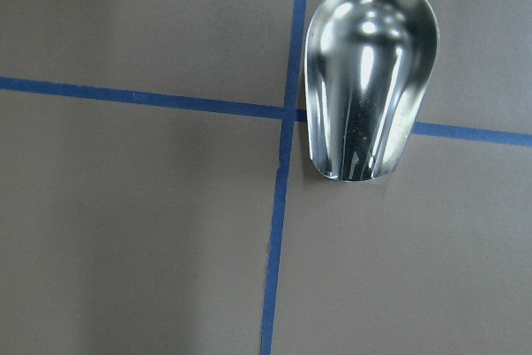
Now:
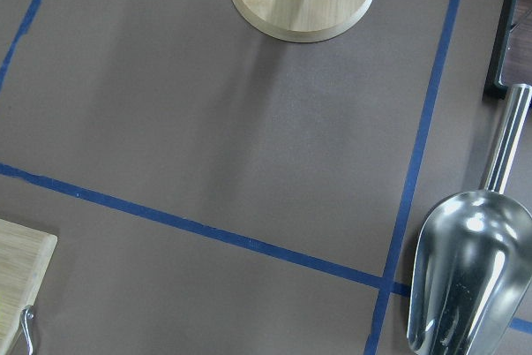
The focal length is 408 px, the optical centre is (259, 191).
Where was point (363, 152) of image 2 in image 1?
out of view
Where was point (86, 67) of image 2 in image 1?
out of view
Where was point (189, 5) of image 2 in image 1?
out of view
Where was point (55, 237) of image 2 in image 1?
out of view
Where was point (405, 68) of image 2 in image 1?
out of view
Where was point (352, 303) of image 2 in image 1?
[256, 140]
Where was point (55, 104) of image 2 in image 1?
out of view
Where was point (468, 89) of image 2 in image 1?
out of view
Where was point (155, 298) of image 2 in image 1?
[43, 173]
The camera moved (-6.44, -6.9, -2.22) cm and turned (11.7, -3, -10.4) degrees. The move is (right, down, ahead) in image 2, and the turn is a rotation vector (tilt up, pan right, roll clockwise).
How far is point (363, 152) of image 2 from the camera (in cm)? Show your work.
Same point in image 1: out of view, so can't triangulate
Depth: about 37.8 cm
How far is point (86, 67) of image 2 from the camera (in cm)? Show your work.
Same point in image 1: out of view, so can't triangulate
Depth: about 38.9 cm
